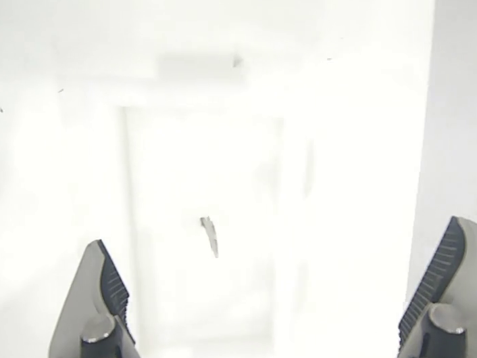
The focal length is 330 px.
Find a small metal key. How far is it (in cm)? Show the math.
Pixel: (209, 233)
Endpoints: (204, 216), (218, 251)
Apparent size = √((218 - 204)² + (251 - 216)²) = 38 px
Real size ≈ 3.4 cm
Distance from the camera = focal length × real size / apparent size = 330 × 3.4 / 38 = 29.5 cm
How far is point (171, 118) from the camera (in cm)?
25.6
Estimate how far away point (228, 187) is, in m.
0.28
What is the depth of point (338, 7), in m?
0.25
